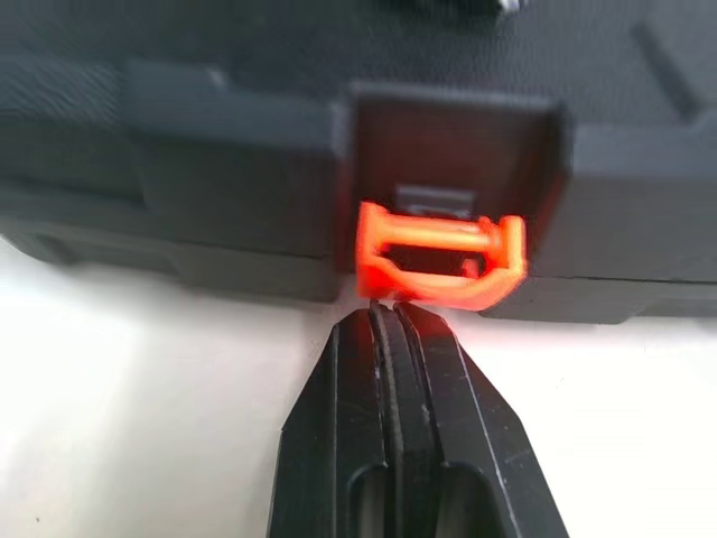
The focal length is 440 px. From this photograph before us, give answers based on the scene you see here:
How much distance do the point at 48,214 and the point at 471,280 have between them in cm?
7.6

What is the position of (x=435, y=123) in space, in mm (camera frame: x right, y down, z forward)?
(11, -21, 65)

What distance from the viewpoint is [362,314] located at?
79 millimetres

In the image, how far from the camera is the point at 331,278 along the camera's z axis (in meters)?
0.089

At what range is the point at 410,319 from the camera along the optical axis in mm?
76

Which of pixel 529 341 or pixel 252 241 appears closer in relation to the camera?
pixel 252 241

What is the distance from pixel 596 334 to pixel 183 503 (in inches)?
4.03

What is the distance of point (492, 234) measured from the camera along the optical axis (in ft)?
0.224

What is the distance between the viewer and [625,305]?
9.2cm

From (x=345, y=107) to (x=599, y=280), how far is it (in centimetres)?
5.8

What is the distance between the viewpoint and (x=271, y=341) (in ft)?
0.342

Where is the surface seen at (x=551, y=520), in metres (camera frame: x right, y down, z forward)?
(0.023, 0.030, 0.051)

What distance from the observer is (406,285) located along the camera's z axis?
7.0 cm

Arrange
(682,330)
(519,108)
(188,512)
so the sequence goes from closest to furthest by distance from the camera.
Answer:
(519,108) → (188,512) → (682,330)

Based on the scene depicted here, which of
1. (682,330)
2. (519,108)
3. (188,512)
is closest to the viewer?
(519,108)

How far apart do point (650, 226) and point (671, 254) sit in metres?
0.010

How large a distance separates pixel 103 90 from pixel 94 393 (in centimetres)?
7.0

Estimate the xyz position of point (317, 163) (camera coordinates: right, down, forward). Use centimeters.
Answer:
(-0.6, -1.4, 6.3)

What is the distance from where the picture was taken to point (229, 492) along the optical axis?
9.1 centimetres

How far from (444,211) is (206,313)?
6.5 centimetres

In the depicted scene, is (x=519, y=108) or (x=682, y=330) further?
(x=682, y=330)

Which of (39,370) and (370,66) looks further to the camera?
(39,370)

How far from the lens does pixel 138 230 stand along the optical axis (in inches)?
3.14
